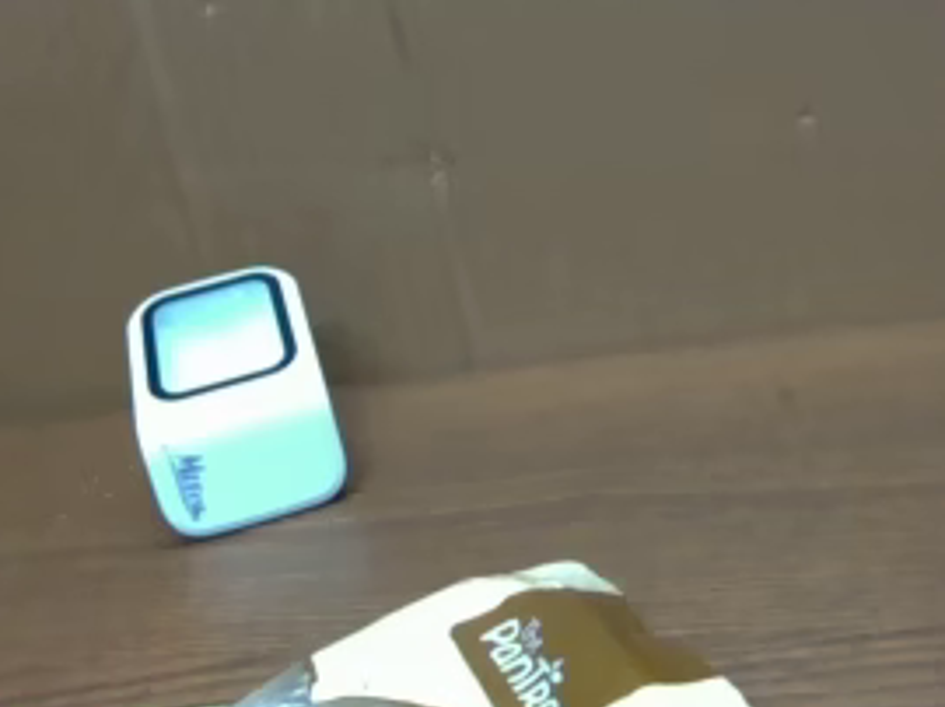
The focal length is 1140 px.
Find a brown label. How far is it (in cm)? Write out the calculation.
Location: (561, 652)
Opposite edges: (490, 701), (638, 623)
Size in pixels = sqrt((638 - 490)**2 + (701 - 623)**2) = 167 px
Actual size ~ 5.3 cm
Distance from the camera = focal length * actual size / size in pixels = 1140 * 5.3 / 167 = 36.2 cm
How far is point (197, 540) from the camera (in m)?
0.541
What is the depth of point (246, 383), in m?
0.532
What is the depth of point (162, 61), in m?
0.612
